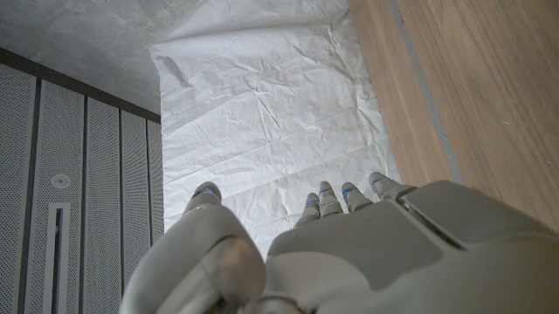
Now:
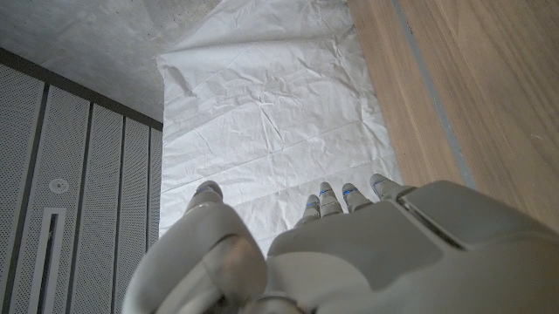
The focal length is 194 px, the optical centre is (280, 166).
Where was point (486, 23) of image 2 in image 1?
[466, 18]
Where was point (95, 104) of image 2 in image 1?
[89, 97]
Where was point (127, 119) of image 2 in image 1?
[123, 111]
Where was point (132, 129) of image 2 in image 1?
[128, 122]
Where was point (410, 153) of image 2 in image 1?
[403, 138]
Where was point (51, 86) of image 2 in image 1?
[44, 81]
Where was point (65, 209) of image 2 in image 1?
[69, 204]
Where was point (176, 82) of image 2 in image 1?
[172, 73]
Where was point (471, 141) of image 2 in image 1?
[454, 127]
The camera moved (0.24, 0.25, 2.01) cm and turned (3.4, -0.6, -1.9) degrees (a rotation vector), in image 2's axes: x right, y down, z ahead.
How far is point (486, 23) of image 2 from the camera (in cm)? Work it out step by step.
Match in image 1: (466, 18)
Lens distortion: small, but non-square pixels can throw off triangulation
Depth ≈ 17.0 cm
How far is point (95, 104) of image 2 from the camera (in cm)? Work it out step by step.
Match in image 1: (89, 97)
Lens distortion: small
With the camera's turn undone = (89, 97) rotated by (-3.4, 0.6, 1.9) degrees = (99, 104)
Disparity in x = 99 − 95 = 4 px, too small to triangulate
Depth ≈ 125.4 cm
